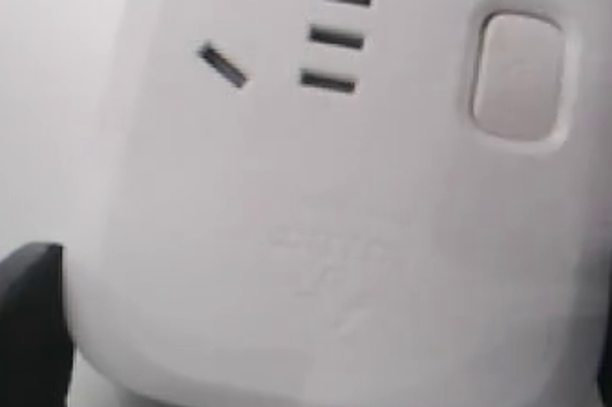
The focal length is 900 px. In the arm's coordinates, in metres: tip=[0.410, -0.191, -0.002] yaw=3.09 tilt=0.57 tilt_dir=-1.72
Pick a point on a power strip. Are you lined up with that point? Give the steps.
Power strip: at (349, 223)
Going straight down, the gripper lands at: (340, 339)
Error right in the picture ≈ 0.000 m
Error up in the picture ≈ 0.014 m
Picture right, in the arm's axes = (cos(yaw), sin(yaw)) = (cos(3.09), sin(3.09)) = (-0.999, 0.052)
Picture up, in the arm's axes = (-sin(yaw), cos(yaw)) = (-0.052, -0.999)
Move = error right * picture right + error up * picture up = 0.000 * (-0.999, 0.052) + 0.014 * (-0.052, -0.999) = (-0.001, -0.014) m
New position = tip + move = (0.410, -0.191) + (-0.001, -0.014) = (0.409, -0.205) m
Length of the move = sqrt((-0.001)^2 + (-0.014)^2) = 0.014 m
Lined up (within 0.02 m)? 0.014 < 0.02, so yes
